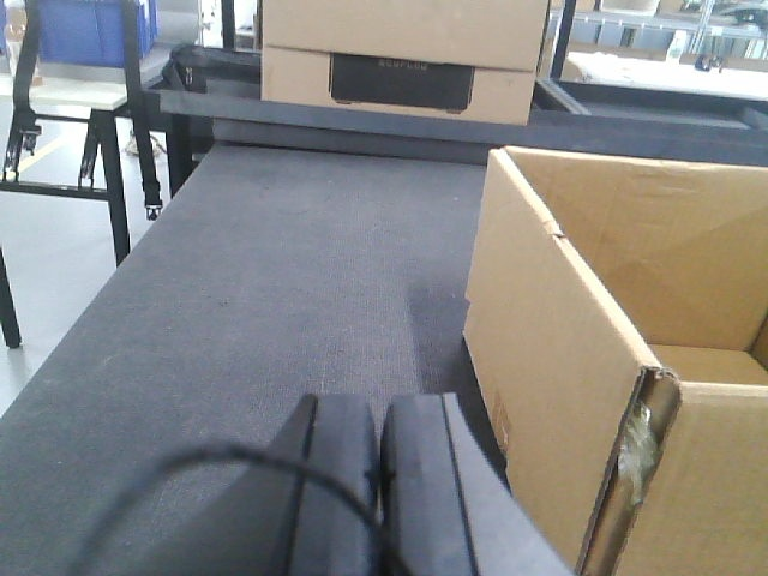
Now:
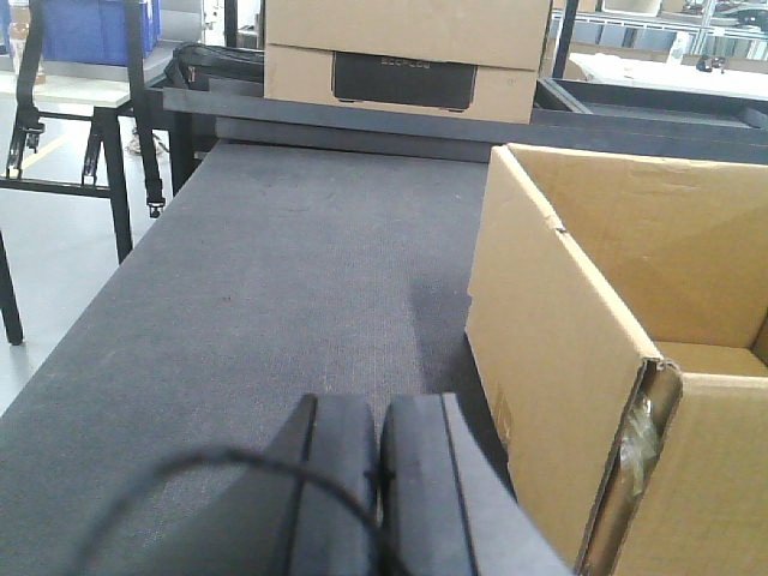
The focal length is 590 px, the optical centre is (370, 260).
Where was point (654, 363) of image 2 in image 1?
[653, 371]
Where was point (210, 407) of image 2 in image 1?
[207, 413]
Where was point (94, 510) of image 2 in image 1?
[90, 518]
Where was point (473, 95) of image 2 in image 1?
[471, 96]
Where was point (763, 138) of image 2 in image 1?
[763, 139]
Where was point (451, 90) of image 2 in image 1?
[449, 91]
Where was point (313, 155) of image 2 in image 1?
[311, 157]
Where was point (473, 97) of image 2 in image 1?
[471, 99]
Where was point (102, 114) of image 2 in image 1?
[99, 116]
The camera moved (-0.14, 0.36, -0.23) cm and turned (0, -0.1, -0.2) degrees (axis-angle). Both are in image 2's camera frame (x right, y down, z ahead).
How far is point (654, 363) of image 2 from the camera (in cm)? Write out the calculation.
In image 1: (653, 371)
Lens distortion: small
Corrected for the turn = (653, 371) rotated by (0, 0.1, 0.2) degrees = (654, 372)
Disparity in y = 372 - 363 = 9 px, too small to triangulate
Depth: about 24.8 cm
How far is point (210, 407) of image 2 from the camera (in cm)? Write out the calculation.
In image 1: (207, 413)
Lens distortion: small
Corrected for the turn = (207, 413) rotated by (0, 0.1, 0.2) degrees = (208, 412)
Disparity in y = 412 - 407 = 5 px, too small to triangulate
Depth: about 47.8 cm
